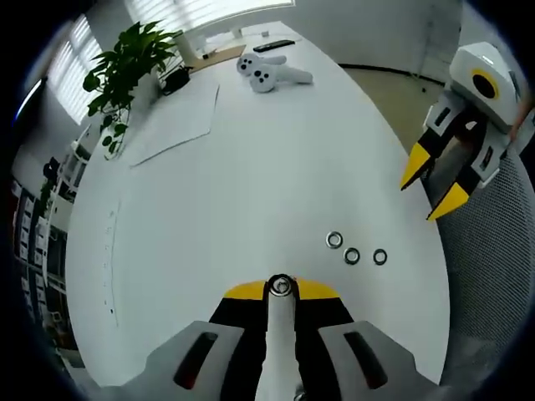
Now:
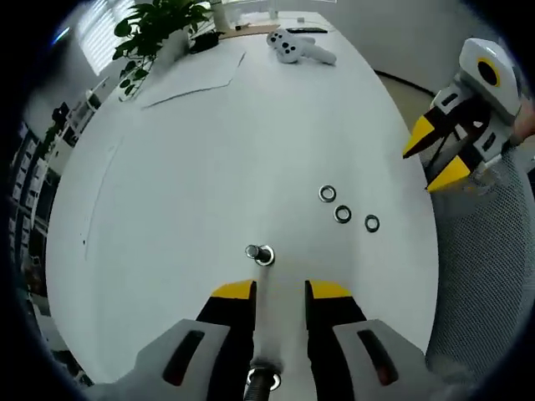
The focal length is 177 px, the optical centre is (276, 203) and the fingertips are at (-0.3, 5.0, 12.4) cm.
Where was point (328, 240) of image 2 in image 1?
[341, 282]
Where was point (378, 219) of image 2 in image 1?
[385, 251]
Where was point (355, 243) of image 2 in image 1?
[366, 280]
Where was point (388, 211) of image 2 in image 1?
[394, 241]
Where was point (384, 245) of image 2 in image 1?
[395, 275]
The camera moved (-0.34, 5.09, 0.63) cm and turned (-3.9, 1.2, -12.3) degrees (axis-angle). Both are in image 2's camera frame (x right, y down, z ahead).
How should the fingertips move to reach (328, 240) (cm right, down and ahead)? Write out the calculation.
In image 1: (341, 282)
Lens distortion: too large to triangulate
Depth ≈ 16.9 cm
Right of the camera ≈ 5.1 cm
Down from the camera ≈ 3.7 cm
Offset = (right, down, depth) − fingertips = (5.1, 3.7, 16.9) − (-0.3, 5.0, 12.4) = (5.4, -1.3, 4.5) cm
Between the fingers? no
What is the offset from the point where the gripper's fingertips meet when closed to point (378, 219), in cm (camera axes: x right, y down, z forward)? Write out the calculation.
In image 1: (385, 251)
Lens distortion: too large to triangulate
Depth ≈ 17.1 cm
Right of the camera ≈ 11.1 cm
Down from the camera ≈ 1.8 cm
Offset = (right, down, depth) − fingertips = (11.1, 1.8, 17.1) − (-0.3, 5.0, 12.4) = (11.4, -3.2, 4.7) cm
Between the fingers? no
